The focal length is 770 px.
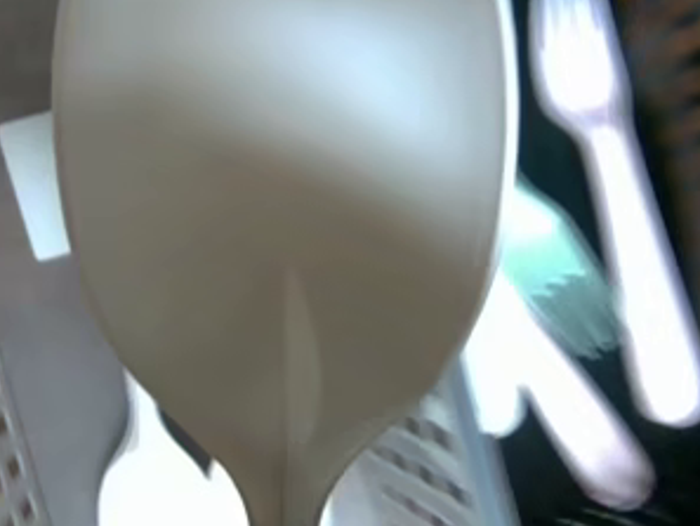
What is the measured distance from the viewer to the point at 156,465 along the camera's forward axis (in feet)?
0.775

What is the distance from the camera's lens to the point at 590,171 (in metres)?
0.273

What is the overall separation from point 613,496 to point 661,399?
37 mm

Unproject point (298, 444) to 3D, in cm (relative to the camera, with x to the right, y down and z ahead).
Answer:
(-0.6, 2.1, 8.8)

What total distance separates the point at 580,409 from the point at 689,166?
0.288 ft

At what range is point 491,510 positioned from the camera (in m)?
0.171

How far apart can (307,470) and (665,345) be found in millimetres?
216

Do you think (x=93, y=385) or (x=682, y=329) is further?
(x=682, y=329)

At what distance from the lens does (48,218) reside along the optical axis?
0.775 feet

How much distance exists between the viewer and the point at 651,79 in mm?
271

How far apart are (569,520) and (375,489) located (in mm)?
70

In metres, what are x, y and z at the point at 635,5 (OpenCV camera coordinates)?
(0.092, -0.083, 0.266)

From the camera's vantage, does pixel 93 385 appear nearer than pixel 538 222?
Yes

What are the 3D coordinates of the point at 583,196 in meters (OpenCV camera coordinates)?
(0.079, -0.022, 0.272)

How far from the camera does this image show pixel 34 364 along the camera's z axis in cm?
23.3

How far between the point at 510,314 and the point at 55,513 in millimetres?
161

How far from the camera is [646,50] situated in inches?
10.57

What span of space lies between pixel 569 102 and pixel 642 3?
0.121ft

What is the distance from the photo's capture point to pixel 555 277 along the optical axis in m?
0.263

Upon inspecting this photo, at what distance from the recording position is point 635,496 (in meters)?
0.269
